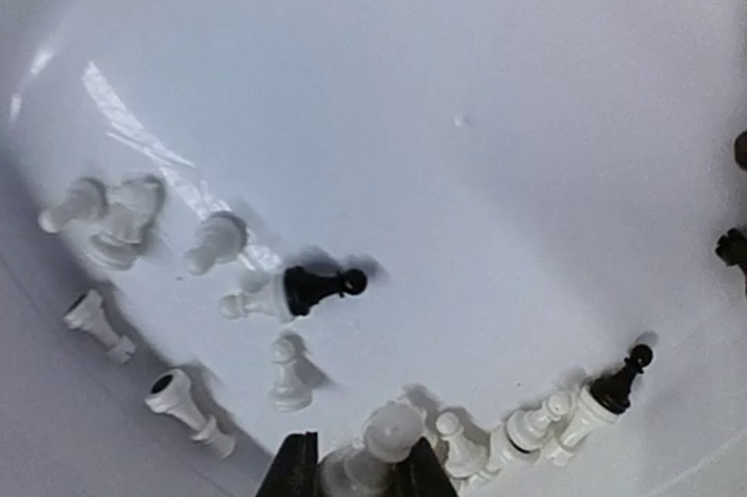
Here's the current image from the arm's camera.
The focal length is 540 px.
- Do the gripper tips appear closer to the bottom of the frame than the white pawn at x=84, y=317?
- yes
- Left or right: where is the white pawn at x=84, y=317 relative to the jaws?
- left
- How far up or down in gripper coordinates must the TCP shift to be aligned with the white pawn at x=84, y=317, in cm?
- down 2.8 centimeters
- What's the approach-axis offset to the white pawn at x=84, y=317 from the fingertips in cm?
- 7.3 centimeters
